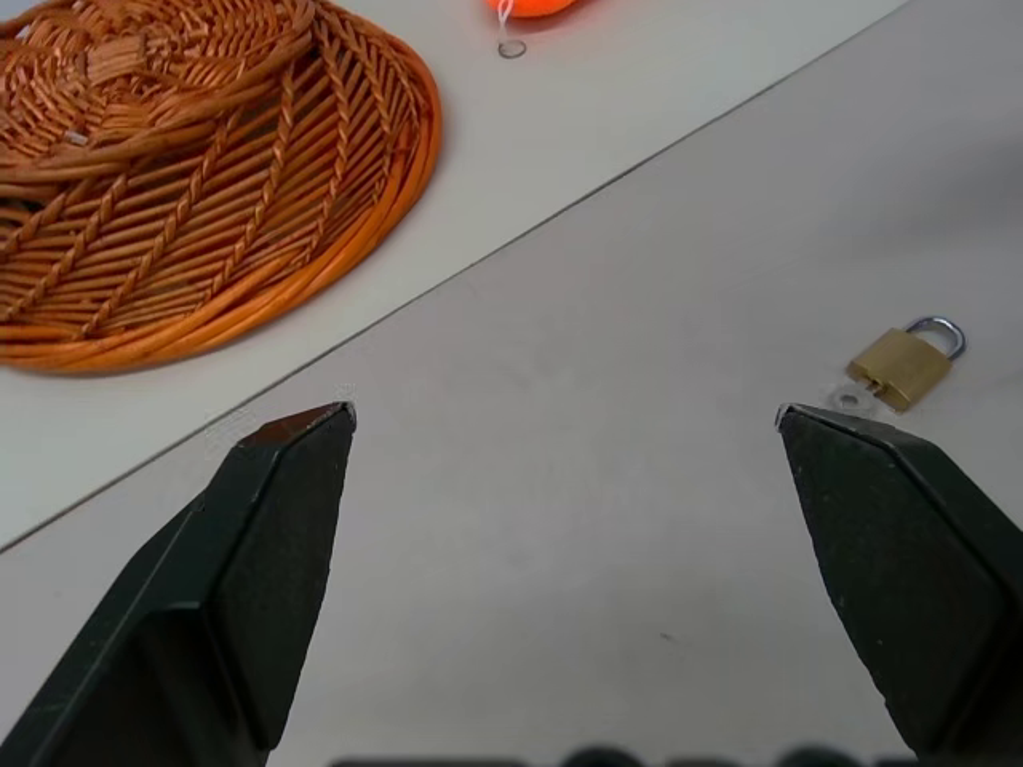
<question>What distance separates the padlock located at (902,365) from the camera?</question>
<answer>21.8 cm</answer>
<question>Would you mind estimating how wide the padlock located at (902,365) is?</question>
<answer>2.4 cm</answer>
